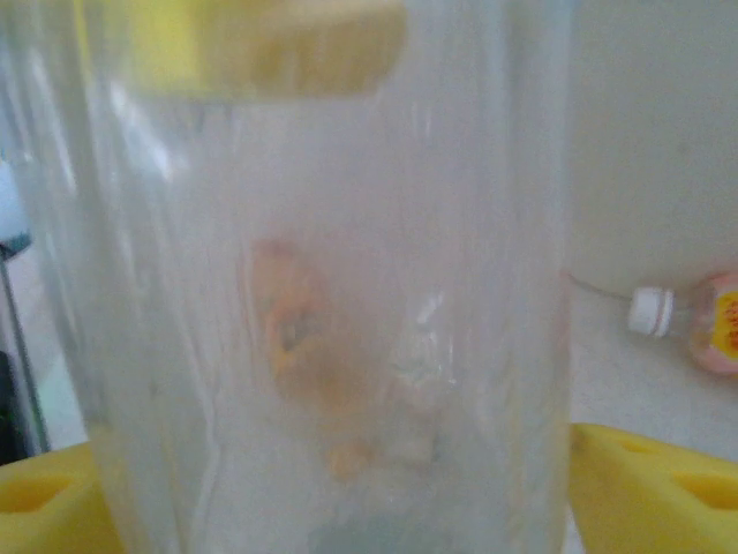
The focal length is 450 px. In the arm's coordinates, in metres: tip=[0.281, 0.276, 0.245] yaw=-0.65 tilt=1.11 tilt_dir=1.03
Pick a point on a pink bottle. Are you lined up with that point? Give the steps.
Pink bottle: at (700, 317)
Going straight down, the gripper lands: below the picture
Gap right in the picture ≈ 0.162 m
Gap up in the picture ≈ 0.113 m
Picture right, in the arm's axes = (cos(yaw), sin(yaw)) = (cos(-0.65), sin(-0.65)) = (0.796, -0.605)
Picture up, in the arm's axes = (-sin(yaw), cos(yaw)) = (0.605, 0.796)
Move = gap right × picture right + gap up × picture up = 0.162 × (0.796, -0.605) + 0.113 × (0.605, 0.796) = (0.197, -0.008) m
Goal = tip + move = (0.281, 0.276) + (0.197, -0.008) = (0.478, 0.268) m
Distance to move = √(0.197² + (-0.008)²) = 0.197 m
Lined up (within 0.02 m)? 0.197 ≥ 0.02, so no
